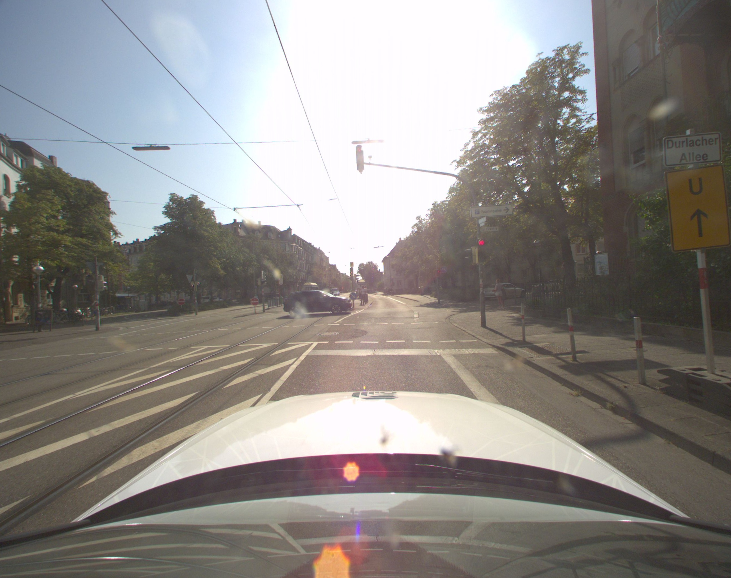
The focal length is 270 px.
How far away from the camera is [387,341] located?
7.78 metres

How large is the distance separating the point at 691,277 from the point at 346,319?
11424 millimetres

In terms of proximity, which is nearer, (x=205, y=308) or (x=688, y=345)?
(x=688, y=345)

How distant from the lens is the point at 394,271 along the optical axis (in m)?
77.6

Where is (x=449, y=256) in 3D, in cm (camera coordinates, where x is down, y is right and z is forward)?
(-310, 802, 2761)

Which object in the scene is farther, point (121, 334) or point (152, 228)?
point (152, 228)

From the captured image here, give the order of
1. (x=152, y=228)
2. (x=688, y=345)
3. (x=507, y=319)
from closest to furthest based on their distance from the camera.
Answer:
1. (x=688, y=345)
2. (x=507, y=319)
3. (x=152, y=228)

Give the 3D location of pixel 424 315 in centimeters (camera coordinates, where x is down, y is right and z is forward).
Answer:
(147, 283, 1451)

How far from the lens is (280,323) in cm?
1337

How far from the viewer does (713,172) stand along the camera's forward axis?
122 inches

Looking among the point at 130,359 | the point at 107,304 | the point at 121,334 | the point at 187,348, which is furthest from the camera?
the point at 107,304

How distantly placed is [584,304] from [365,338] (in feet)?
23.1

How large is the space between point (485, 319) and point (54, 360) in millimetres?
14098

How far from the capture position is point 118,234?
31872 mm

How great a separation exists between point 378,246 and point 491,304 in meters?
27.1

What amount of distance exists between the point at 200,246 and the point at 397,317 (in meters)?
26.3

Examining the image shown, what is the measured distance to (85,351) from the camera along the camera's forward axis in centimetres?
884

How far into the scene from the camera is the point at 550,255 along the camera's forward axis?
39.4 meters

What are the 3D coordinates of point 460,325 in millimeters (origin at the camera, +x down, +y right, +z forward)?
(1426, 3450, 10481)

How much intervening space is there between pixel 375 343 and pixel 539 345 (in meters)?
3.86

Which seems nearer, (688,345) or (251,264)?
(688,345)

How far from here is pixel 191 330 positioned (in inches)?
510

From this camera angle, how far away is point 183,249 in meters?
29.7
